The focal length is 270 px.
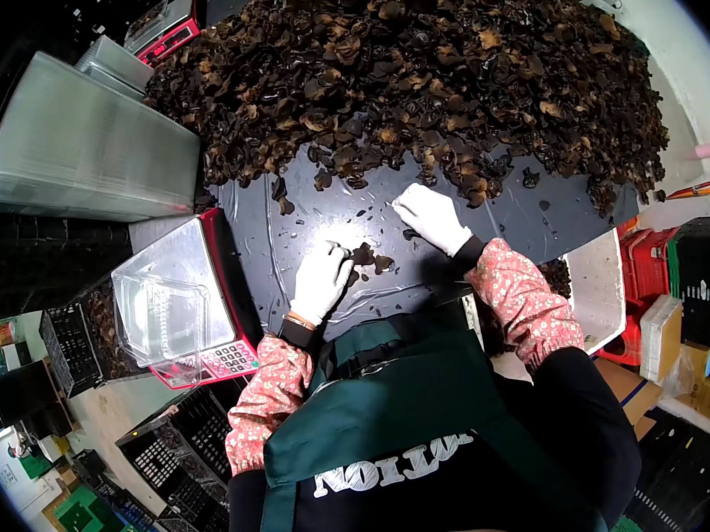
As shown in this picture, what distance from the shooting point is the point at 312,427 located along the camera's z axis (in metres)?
0.226

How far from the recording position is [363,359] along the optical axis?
36.3cm

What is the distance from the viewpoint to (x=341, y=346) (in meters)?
0.431

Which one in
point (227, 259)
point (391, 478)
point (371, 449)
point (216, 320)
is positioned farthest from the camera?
point (227, 259)

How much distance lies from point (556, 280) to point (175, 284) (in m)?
1.238

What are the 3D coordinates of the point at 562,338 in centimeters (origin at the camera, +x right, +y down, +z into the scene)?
(26.9, 9.1, 26.6)

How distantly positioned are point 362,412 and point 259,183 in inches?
17.97

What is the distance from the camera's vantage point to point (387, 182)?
1.608 ft

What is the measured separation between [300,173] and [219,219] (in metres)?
0.184

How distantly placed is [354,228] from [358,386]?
0.308 metres

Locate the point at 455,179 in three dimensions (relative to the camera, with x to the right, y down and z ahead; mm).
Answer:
(186, -162, 464)

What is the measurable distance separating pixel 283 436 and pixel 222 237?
0.378 m

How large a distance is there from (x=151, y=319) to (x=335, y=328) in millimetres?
372

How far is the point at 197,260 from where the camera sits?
1.326 feet

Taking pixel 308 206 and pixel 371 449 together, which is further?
pixel 308 206

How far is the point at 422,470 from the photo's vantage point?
6.50 inches

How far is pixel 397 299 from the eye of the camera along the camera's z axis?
49.4 centimetres

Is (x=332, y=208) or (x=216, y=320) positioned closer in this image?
(x=216, y=320)

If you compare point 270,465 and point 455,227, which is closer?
point 270,465

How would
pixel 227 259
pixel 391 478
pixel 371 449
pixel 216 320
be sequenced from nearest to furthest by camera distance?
pixel 391 478, pixel 371 449, pixel 216 320, pixel 227 259

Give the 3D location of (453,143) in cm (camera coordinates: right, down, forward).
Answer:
(19.0, -24.0, 46.7)

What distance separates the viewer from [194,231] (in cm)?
40.1

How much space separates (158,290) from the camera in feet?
1.342
